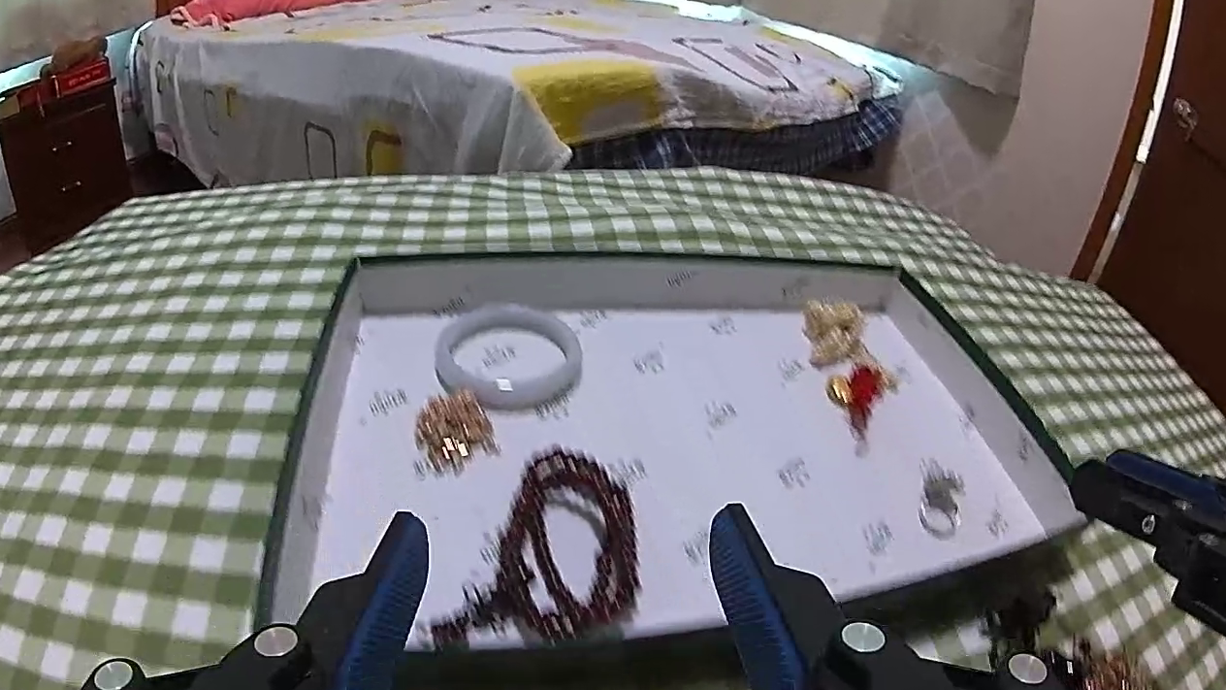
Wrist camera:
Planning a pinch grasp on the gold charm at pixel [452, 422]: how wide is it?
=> 1.2 inches
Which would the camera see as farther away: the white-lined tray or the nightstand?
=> The nightstand
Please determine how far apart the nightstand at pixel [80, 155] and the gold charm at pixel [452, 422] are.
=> 81.6 inches
